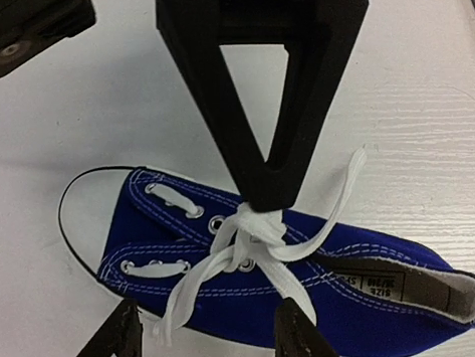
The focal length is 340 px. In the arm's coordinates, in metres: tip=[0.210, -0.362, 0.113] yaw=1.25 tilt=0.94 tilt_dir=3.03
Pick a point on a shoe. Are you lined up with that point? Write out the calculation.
Shoe: pixel (190, 239)
Where the gripper would land if lowered vertically: (253, 304)
Gap right in the image ≈ -0.029 m
Gap up in the image ≈ 0.033 m
Image right, in the arm's axes = (cos(yaw), sin(yaw)) = (cos(1.25), sin(1.25)) = (0.315, 0.949)
Image up, in the arm's axes = (-sin(yaw), cos(yaw)) = (-0.949, 0.315)
Move = gap right * image right + gap up * image up = -0.029 * (0.315, 0.949) + 0.033 * (-0.949, 0.315) = (-0.040, -0.017) m
Goal = tip + move = (0.210, -0.362) + (-0.040, -0.017) = (0.170, -0.379) m
Distance to move = sqrt((-0.040)^2 + (-0.017)^2) = 0.043 m
Lined up (within 0.02 m)? 0.043 >= 0.02, so no
